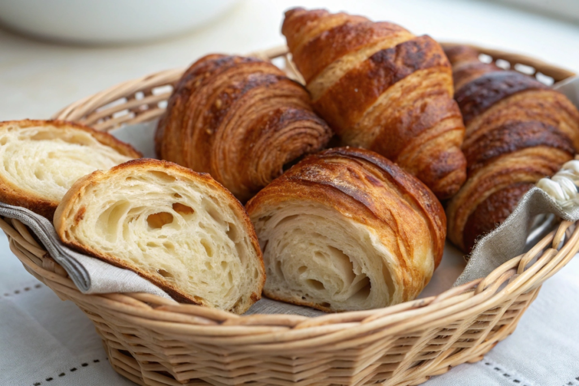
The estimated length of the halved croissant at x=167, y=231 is 84 millimetres.
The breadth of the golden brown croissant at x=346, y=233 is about 79 millimetres.
